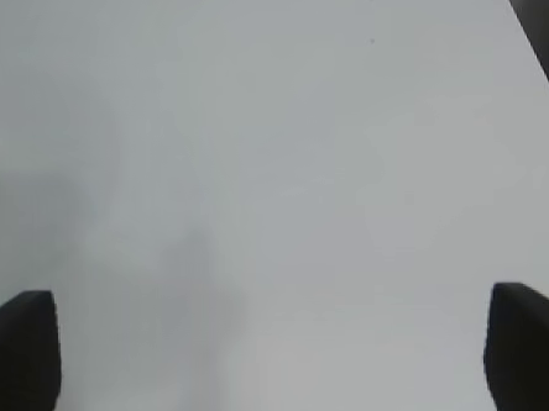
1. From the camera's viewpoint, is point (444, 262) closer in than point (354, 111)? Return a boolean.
true
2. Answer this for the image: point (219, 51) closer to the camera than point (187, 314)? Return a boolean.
false
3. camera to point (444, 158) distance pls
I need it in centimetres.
approximately 43.2 centimetres
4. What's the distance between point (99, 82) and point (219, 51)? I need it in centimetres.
approximately 9.8 centimetres
